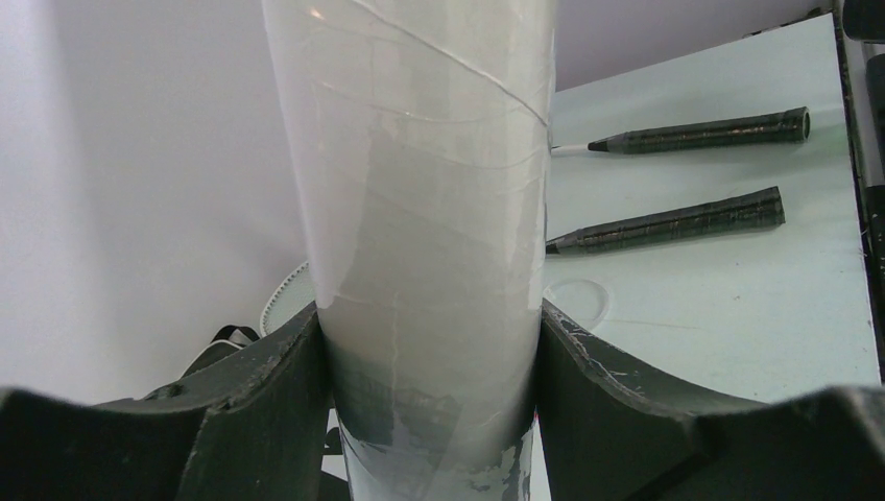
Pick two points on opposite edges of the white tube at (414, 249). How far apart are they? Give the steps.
True size ≈ 5.5 cm
Edge pixels: (308, 249), (544, 249)
Size in the image = 544 - 308 = 236 px
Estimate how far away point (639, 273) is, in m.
0.386
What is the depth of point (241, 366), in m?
0.086
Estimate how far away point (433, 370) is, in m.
0.101
